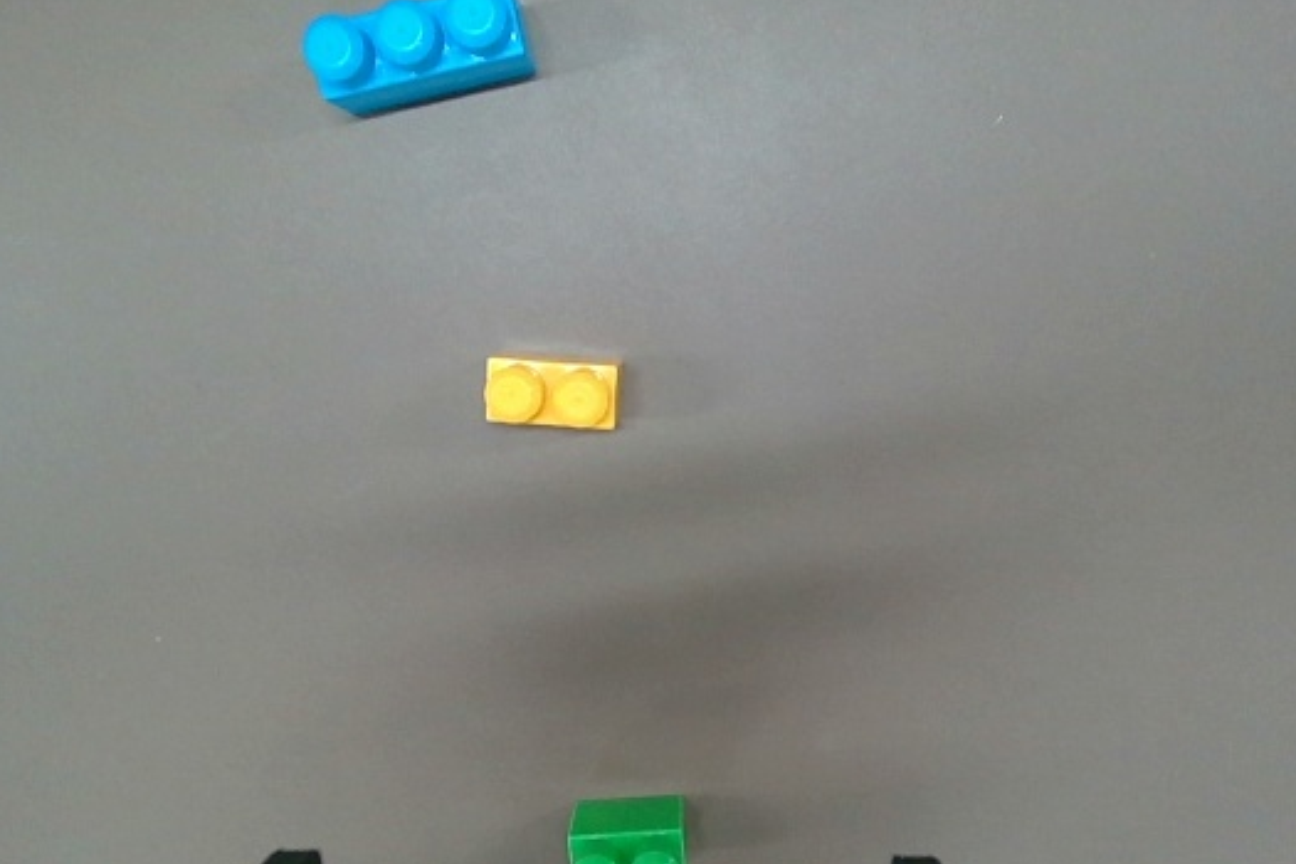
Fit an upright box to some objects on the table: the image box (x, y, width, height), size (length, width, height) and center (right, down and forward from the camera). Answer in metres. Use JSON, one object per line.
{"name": "yellow toy brick", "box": [484, 355, 136, 75], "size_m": [0.063, 0.031, 0.043], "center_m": [-0.046, -0.020, 0.479]}

